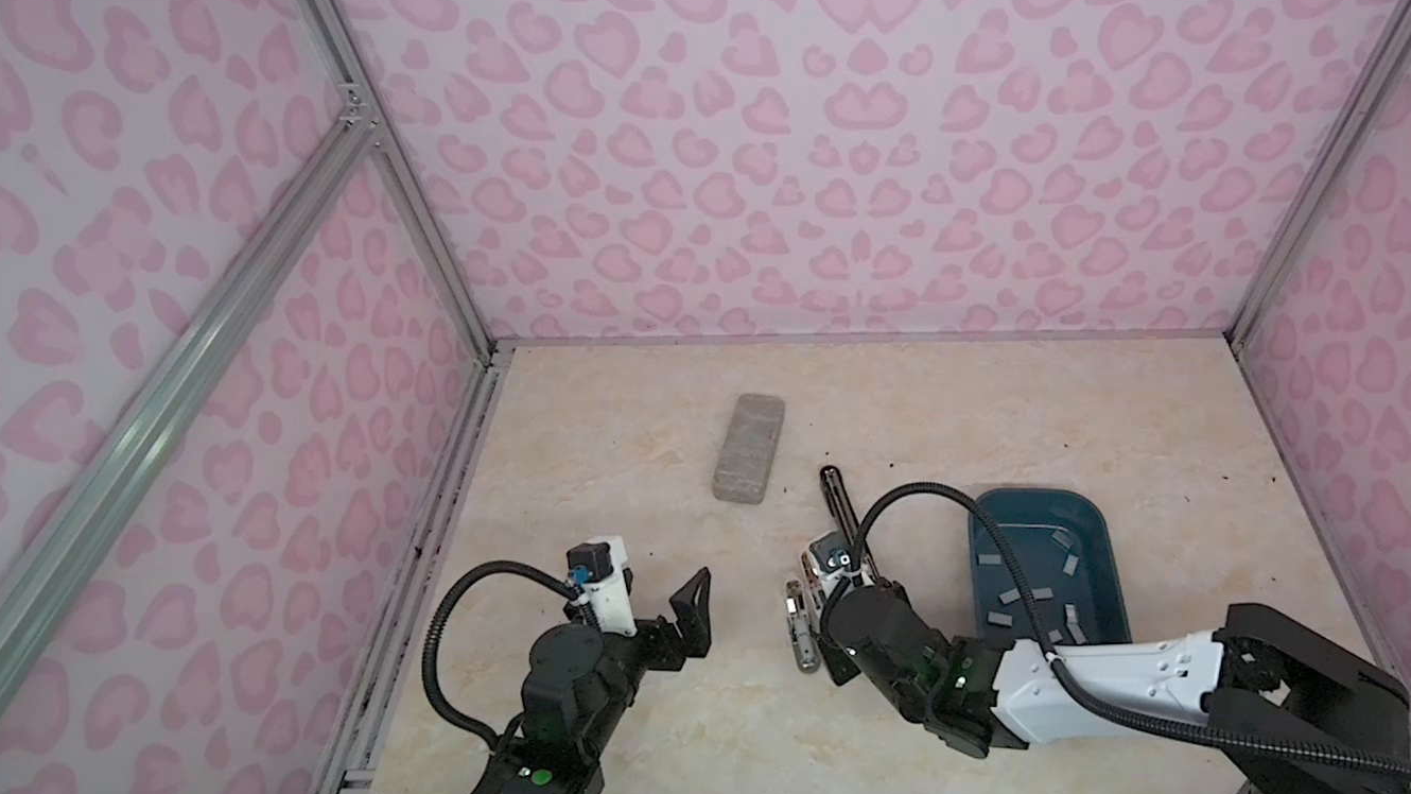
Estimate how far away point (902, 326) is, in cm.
126.1
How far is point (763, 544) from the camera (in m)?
1.01
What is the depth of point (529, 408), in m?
1.17
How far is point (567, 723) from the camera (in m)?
0.61
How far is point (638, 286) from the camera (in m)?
1.20
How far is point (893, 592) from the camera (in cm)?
77.4
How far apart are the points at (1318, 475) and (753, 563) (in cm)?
79.0
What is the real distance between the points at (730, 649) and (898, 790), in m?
0.24
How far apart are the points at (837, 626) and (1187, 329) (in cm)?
88.9
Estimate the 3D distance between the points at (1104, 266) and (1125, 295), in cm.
7.0
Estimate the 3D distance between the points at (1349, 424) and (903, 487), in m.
0.71
